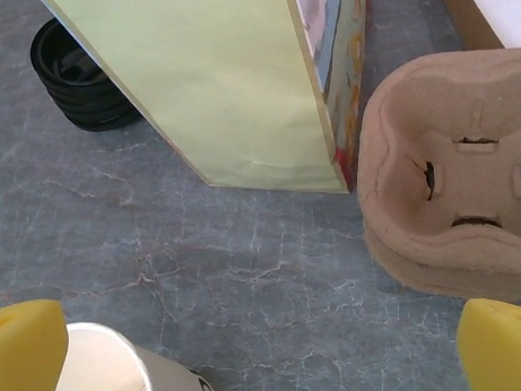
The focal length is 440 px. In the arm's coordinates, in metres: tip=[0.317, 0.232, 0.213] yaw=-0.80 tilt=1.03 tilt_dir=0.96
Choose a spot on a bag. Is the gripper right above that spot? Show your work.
Bag: at (177, 22)
Where the gripper would land: (361, 382)
Gap right in the picture: about -0.045 m
Gap up in the picture: about 0.127 m
Picture right, in the arm's axes = (cos(yaw), sin(yaw)) = (cos(-0.80), sin(-0.80)) = (0.697, -0.717)
Picture up, in the arm's axes = (-sin(yaw), cos(yaw)) = (0.717, 0.697)
Move = gap right * picture right + gap up * picture up = -0.045 * (0.697, -0.717) + 0.127 * (0.717, 0.697) = (0.060, 0.121) m
New position = tip + move = (0.317, 0.232) + (0.060, 0.121) = (0.377, 0.353) m
Distance to move = sqrt(0.060^2 + 0.121^2) = 0.135 m
Lined up (within 0.02 m)? 0.135 >= 0.02, so no
